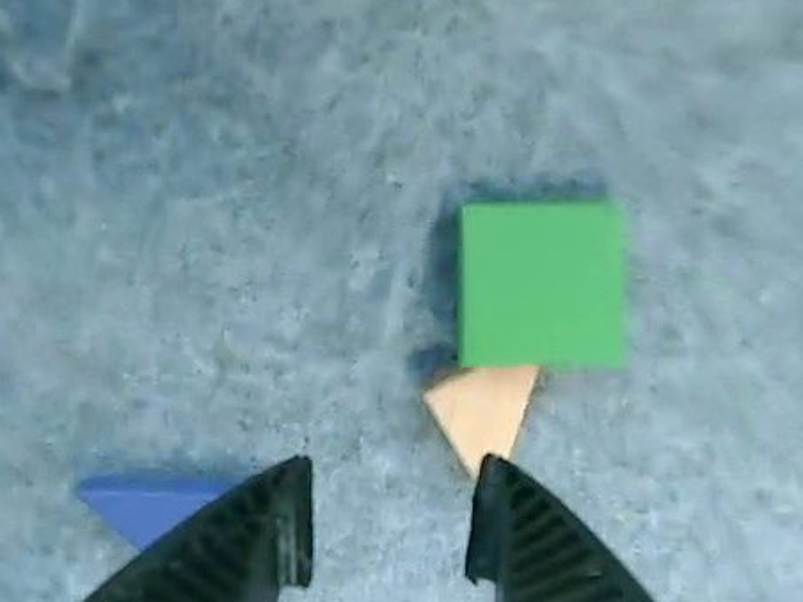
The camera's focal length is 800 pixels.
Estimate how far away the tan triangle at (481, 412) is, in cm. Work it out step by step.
True size ≈ 2.5 cm
Opposite edges: (445, 435), (538, 378)
Apparent size = √((538 - 445)² + (435 - 378)²) = 109 px
Distance from the camera = focal length × true size / apparent size = 800 × 2.5 / 109 = 18.3 cm
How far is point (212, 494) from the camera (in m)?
0.189
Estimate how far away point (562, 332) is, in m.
0.170
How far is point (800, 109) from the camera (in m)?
0.174
